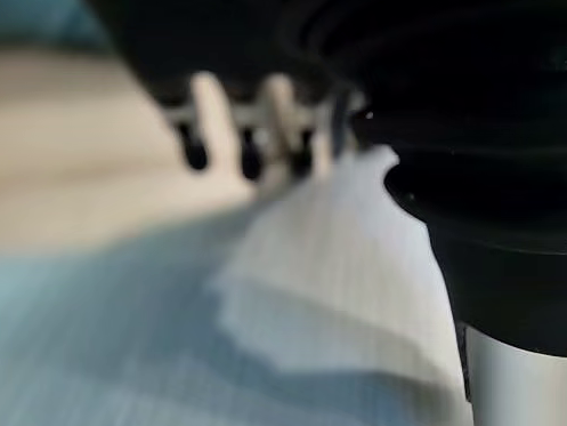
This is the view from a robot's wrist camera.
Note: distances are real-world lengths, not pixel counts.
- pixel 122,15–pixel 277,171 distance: 5 in.
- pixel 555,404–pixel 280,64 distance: 4 in.
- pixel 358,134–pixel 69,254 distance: 6 in.
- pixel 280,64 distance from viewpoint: 4 in.
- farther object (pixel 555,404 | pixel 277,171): Pixel 277,171.
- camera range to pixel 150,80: 4 in.
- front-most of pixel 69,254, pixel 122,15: Pixel 122,15.
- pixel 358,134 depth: 3 in.
